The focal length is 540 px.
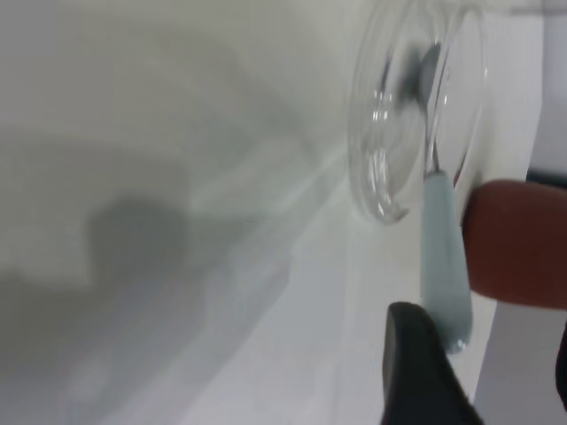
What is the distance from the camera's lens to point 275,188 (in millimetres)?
131

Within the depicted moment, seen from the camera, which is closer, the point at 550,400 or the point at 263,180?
the point at 263,180

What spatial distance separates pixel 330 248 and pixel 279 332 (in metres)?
0.035

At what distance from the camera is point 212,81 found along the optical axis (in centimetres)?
10.1

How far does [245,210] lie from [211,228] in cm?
1.3

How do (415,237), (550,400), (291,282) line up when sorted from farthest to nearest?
1. (550,400)
2. (415,237)
3. (291,282)

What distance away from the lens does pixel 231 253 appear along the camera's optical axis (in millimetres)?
120

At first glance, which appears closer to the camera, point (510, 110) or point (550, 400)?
point (510, 110)

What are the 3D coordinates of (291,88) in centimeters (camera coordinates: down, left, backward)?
(-3.1, 0.0, -12.9)

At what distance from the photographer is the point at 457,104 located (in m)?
0.309

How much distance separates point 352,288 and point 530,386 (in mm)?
1520

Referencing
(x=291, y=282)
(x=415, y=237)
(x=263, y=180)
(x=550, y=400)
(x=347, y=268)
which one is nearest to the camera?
(x=263, y=180)

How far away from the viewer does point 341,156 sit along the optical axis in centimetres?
16.4

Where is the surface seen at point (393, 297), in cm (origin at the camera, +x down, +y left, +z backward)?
(3.7, -5.0, -26.0)

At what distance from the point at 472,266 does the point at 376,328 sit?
17.4cm

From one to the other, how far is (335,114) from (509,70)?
369 millimetres

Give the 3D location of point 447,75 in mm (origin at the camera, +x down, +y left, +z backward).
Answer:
(-71, -78, -271)

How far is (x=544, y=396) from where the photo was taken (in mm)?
1494

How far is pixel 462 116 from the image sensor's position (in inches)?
12.94

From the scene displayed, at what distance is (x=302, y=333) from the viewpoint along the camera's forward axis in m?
0.166

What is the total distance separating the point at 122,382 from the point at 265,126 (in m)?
0.061

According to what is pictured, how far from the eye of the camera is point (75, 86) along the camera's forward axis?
0.246 ft

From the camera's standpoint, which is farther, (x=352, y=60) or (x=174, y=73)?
(x=352, y=60)
